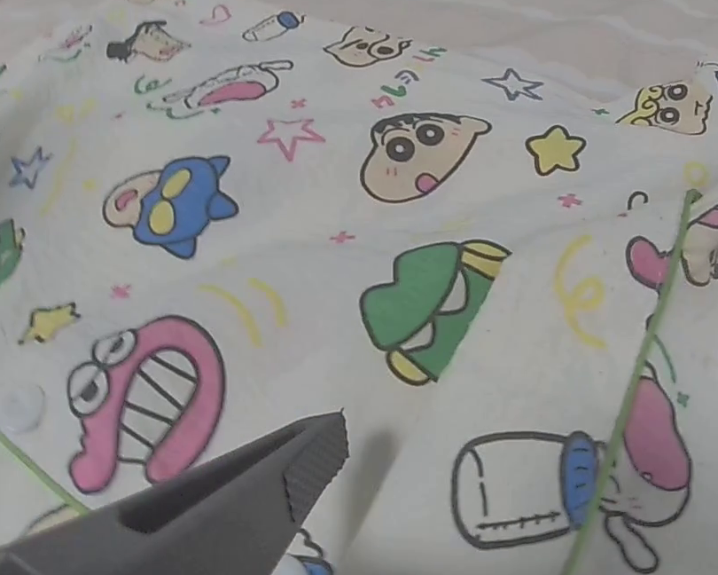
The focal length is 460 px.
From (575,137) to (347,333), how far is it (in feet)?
0.381

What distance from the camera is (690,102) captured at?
0.505 feet

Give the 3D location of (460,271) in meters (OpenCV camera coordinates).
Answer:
(0.030, -0.004, 0.139)

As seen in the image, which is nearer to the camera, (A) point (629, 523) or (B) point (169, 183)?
(A) point (629, 523)

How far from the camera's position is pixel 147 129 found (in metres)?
0.201

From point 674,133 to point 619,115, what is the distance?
0.028 metres

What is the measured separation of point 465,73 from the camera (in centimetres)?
19.5

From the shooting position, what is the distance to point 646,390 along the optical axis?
0.340 feet

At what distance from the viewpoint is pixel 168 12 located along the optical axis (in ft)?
0.903

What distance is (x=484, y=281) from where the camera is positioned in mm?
136

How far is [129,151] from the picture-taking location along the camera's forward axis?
195 mm

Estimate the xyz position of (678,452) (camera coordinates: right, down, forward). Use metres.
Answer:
(0.075, 0.046, 0.096)

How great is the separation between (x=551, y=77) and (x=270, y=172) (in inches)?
5.58

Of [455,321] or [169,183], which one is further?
[169,183]

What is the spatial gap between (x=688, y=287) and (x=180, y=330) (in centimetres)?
15.4

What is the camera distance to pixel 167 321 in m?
0.138

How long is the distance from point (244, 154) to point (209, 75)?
0.070 m

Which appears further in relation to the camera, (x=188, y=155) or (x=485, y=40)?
(x=485, y=40)

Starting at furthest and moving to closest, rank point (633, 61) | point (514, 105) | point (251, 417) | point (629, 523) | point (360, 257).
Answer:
1. point (633, 61)
2. point (514, 105)
3. point (360, 257)
4. point (251, 417)
5. point (629, 523)

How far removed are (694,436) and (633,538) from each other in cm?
3.2

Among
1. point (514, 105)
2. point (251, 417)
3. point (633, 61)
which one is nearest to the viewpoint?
point (251, 417)

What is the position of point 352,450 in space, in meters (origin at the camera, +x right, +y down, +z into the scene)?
(-0.003, 0.039, 0.116)

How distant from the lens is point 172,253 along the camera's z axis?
0.526ft
